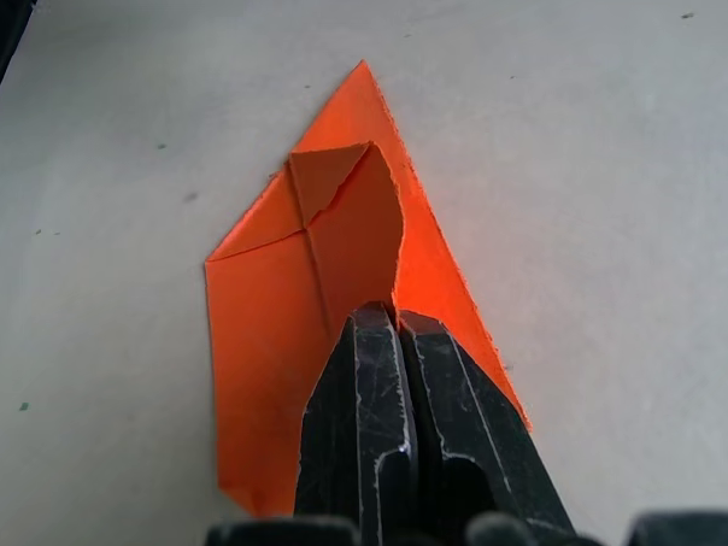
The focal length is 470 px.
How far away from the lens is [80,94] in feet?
0.717

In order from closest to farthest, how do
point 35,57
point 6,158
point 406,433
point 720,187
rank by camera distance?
1. point 406,433
2. point 720,187
3. point 6,158
4. point 35,57

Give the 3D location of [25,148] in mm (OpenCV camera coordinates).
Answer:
(-150, -55, 205)

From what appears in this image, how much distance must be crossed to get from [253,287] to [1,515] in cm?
8.6

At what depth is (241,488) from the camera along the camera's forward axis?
11.2 centimetres

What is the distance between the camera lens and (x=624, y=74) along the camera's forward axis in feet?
0.511

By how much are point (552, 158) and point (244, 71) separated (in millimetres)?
135

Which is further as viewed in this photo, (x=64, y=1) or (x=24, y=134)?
(x=64, y=1)

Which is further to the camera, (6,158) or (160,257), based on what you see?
(6,158)

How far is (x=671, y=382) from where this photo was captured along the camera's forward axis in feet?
0.343

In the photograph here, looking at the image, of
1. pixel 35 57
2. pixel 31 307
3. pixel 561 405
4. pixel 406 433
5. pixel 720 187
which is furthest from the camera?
pixel 35 57

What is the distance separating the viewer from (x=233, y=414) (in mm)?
122

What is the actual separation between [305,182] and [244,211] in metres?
0.024

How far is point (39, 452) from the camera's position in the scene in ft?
0.420

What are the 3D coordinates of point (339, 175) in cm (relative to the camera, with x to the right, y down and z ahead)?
(-0.8, -3.0, 14.5)

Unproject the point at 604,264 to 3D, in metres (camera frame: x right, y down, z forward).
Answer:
(0.062, -0.002, 0.123)

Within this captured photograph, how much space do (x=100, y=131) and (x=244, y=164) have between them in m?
0.078

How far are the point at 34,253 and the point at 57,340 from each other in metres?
0.044

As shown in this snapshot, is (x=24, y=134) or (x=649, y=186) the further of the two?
(x=24, y=134)

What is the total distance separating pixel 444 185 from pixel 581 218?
0.041 m

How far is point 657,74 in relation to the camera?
0.153 m

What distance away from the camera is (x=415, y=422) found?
66 mm

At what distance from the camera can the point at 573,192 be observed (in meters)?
0.136
